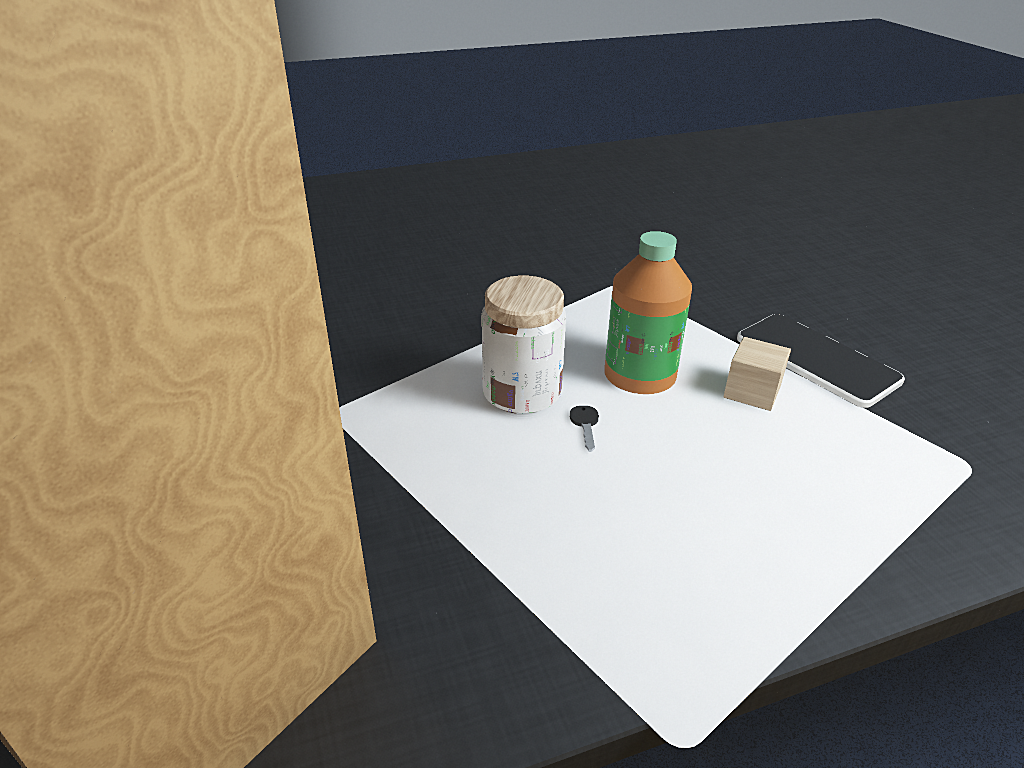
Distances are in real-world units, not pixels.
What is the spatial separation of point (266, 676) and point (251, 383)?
0.579ft

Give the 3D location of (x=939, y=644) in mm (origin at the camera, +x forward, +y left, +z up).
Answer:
(1311, -742, -452)

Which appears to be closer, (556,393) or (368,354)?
(556,393)

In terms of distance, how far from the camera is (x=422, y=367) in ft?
2.36

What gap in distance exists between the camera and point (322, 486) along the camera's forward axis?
14.85 inches

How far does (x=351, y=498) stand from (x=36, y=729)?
0.16 meters

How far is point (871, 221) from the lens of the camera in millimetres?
998

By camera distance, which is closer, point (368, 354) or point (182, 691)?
point (182, 691)

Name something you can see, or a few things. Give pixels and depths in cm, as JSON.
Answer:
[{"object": "key", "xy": [585, 421], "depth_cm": 64.9}, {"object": "jar", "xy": [523, 344], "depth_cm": 61.2}]

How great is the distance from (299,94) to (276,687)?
13.253 feet

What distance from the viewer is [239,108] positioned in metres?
0.26

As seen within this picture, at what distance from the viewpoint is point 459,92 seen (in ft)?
13.15

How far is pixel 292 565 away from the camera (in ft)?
1.25

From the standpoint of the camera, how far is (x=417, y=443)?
629 mm

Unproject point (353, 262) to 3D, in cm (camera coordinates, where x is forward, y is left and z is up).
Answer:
(88.9, 18.7, 14.3)

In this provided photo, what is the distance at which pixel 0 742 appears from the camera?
1.383 ft

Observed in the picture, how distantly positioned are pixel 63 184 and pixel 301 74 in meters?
4.50

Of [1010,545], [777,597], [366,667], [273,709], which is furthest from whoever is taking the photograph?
[1010,545]
